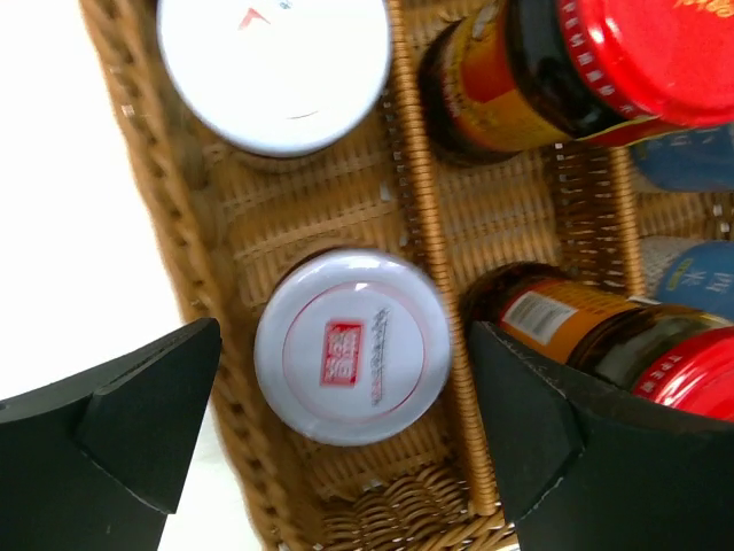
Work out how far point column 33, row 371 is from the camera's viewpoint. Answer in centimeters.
approximately 22.4 centimeters
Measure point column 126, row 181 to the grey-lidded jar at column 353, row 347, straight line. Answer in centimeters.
approximately 15.1 centimeters
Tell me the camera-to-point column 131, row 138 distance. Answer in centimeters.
approximately 15.7 centimeters
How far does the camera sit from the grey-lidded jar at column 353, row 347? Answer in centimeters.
approximately 13.7 centimeters
